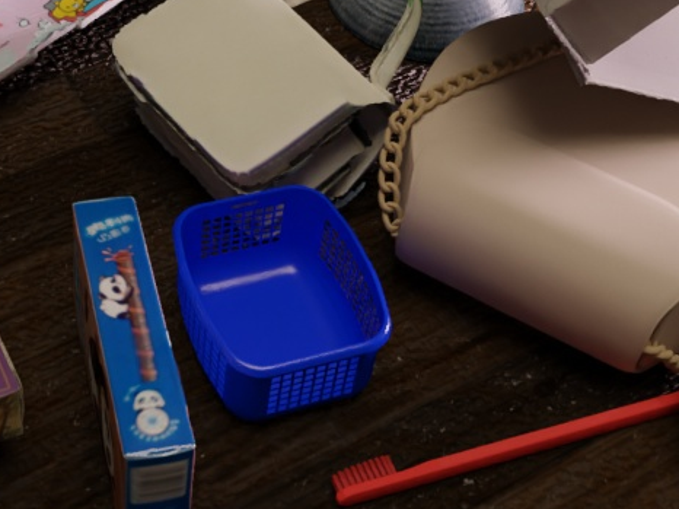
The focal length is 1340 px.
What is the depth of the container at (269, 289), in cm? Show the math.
Edges: (253, 192), (311, 407)
Actual size: about 11.6 cm
Size in pixels = sqrt((311 - 253)^2 + (407 - 192)^2) = 223 px
Distance from the camera = focal length * actual size / size in pixels = 1340 * 11.6 / 223 = 69.7 cm
